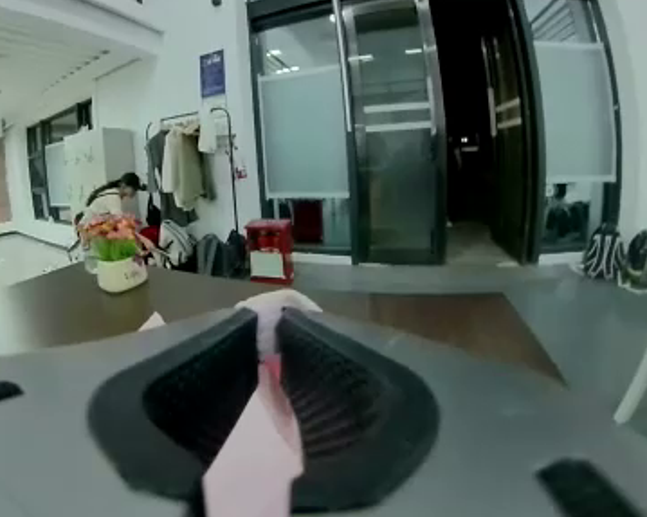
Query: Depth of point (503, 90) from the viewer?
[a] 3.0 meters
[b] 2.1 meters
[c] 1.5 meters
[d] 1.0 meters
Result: [b]
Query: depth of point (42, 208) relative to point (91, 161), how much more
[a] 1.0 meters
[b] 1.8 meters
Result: [b]
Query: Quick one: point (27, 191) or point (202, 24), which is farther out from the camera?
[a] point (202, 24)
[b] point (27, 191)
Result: [b]
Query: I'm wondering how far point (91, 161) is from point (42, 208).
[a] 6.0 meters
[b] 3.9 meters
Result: [b]
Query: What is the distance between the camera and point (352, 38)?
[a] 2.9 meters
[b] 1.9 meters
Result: [b]
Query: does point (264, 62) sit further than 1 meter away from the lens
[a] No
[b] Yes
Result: [b]
